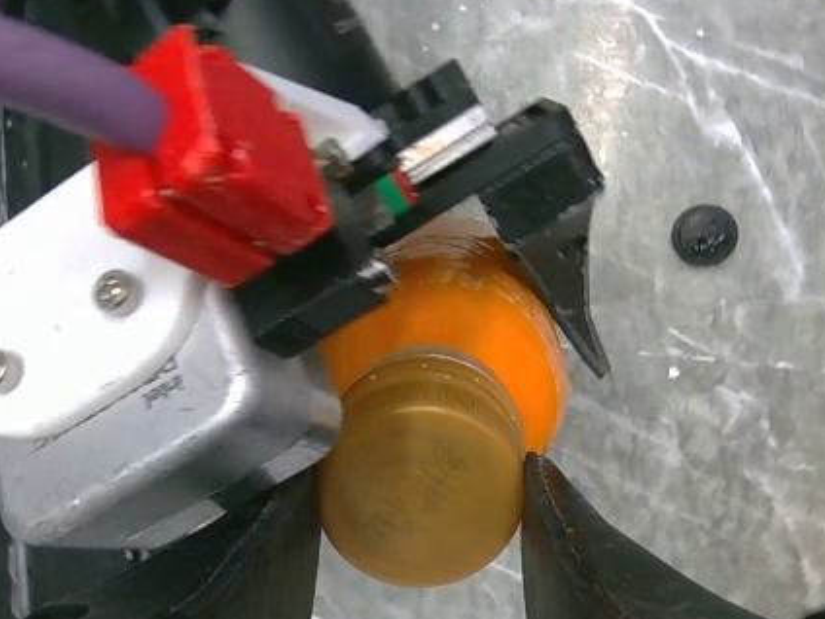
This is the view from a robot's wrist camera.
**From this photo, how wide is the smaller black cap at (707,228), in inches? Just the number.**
1.3

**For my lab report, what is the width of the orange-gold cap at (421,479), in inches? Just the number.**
1.4

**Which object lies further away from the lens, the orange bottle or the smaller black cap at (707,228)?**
smaller black cap

